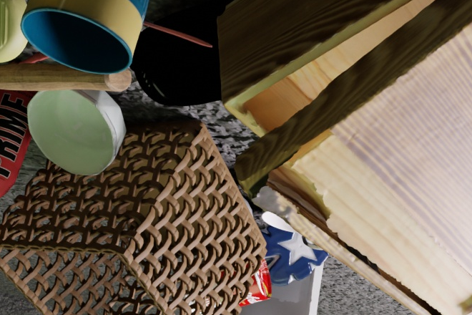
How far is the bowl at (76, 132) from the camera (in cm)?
78.7
